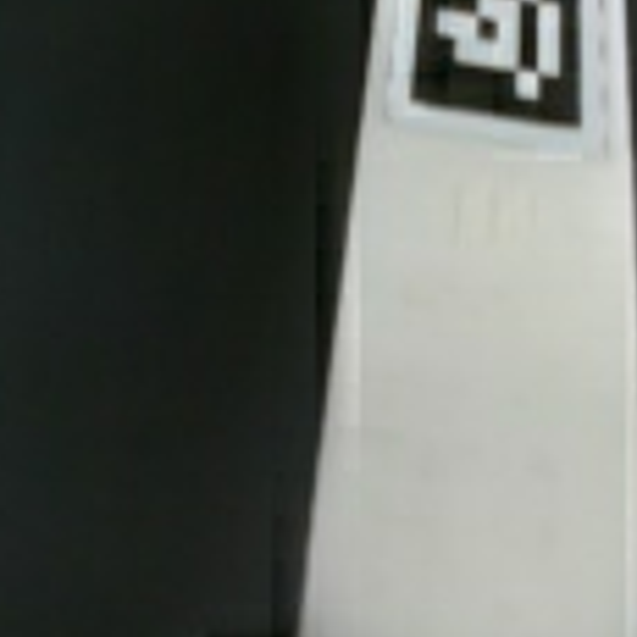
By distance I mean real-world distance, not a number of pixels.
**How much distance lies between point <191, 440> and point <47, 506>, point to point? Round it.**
3 centimetres

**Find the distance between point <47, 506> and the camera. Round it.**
20 centimetres

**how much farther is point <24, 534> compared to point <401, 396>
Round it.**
12 centimetres

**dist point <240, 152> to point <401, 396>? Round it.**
13 centimetres

